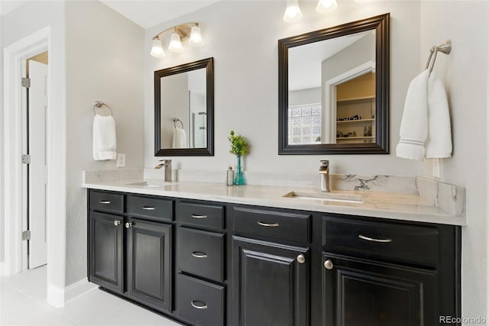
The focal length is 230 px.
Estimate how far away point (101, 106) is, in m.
2.01
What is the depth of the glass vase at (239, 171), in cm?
187.7
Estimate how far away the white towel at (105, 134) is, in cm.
195.9
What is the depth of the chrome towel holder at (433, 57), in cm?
101.8
